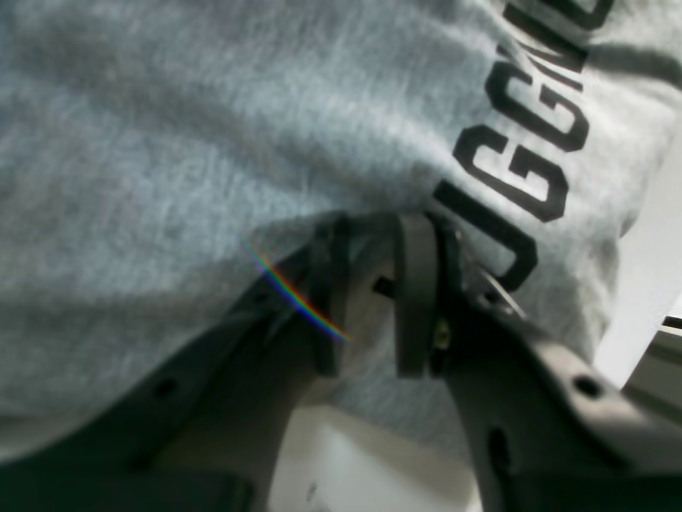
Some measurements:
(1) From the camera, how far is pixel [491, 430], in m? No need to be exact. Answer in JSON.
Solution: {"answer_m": 0.08}
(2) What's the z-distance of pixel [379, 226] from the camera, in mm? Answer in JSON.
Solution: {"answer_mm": 112}
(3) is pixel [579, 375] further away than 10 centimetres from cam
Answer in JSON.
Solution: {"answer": false}
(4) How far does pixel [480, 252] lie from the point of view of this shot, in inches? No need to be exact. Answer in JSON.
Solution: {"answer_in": 4}
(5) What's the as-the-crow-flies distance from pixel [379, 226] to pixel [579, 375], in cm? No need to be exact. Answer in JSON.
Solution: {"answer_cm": 7}
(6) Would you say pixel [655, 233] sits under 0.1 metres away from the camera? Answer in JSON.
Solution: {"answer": false}
